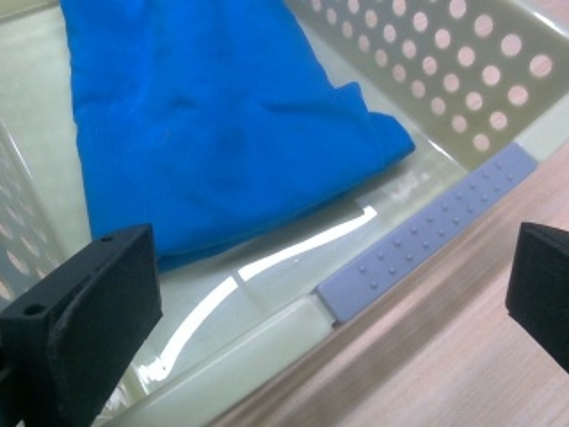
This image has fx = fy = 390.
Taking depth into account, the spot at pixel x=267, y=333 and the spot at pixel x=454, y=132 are 0.167 meters apart.
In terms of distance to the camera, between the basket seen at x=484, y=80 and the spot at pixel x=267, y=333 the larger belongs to the basket seen at x=484, y=80.
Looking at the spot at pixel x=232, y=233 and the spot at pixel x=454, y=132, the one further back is the spot at pixel x=454, y=132.
